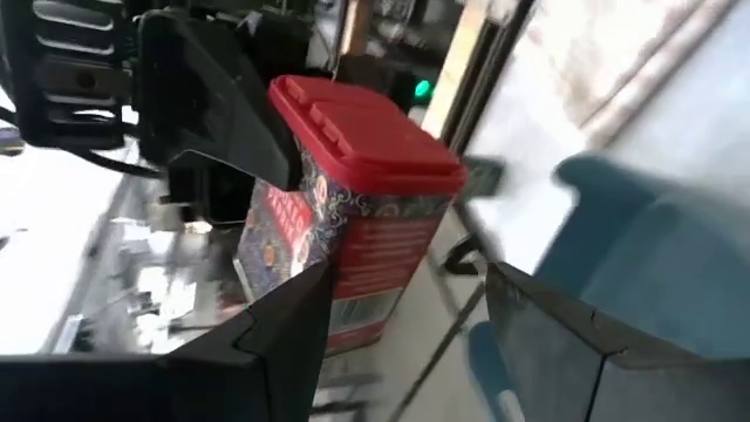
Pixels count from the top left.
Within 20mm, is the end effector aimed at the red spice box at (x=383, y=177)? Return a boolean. False
